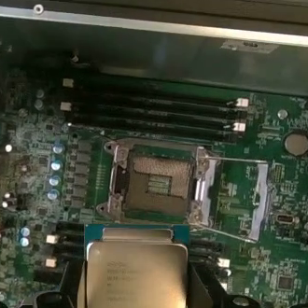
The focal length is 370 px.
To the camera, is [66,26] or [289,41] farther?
[66,26]

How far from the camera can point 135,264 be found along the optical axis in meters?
0.144

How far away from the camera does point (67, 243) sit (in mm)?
320

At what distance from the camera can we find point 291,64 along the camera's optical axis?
0.847 feet

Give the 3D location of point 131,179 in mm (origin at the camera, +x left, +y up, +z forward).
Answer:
(21, -23, 330)

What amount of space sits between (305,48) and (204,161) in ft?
0.436

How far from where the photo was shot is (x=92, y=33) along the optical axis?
0.236 metres

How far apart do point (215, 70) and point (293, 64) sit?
0.057m

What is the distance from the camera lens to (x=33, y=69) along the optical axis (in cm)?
32.8

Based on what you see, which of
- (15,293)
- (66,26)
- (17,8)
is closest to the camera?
(17,8)

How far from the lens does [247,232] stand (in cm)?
33.8

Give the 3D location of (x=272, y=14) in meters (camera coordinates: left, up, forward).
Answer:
(-0.055, 0.066, 0.183)

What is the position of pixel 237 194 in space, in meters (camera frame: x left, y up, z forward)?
(-0.073, -0.037, 0.339)

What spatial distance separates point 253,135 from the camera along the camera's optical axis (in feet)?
1.118

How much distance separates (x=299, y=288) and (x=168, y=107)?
199 mm

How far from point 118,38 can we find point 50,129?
12.7 centimetres

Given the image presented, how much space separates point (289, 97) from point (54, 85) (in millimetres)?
209

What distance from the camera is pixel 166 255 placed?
145 mm

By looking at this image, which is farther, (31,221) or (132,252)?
(31,221)

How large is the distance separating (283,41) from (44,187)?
23.0cm

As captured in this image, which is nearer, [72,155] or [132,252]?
[132,252]

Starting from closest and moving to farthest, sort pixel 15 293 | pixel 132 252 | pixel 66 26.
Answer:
1. pixel 132 252
2. pixel 66 26
3. pixel 15 293

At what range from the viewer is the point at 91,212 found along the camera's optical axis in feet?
1.077
